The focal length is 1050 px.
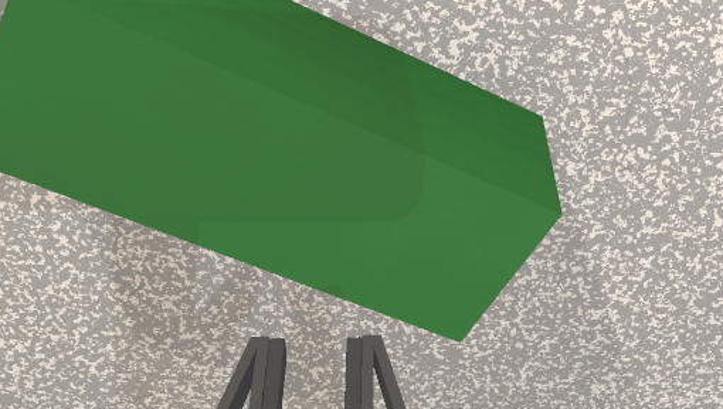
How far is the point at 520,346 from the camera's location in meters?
0.261

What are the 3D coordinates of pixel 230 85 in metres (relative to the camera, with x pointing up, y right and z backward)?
(0.020, -0.022, -0.177)

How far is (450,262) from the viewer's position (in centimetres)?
20.1

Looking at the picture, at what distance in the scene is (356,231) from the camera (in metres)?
0.196

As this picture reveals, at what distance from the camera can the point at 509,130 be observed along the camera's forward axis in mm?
207

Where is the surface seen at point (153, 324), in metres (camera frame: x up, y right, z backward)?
(-0.029, -0.050, -0.259)

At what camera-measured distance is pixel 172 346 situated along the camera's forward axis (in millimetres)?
264

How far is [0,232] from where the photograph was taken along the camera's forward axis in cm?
24.2

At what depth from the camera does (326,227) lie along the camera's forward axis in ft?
0.643

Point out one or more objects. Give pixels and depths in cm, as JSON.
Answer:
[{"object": "block", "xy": [257, 128], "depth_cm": 18.3}]

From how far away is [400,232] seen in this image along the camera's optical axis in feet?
0.644
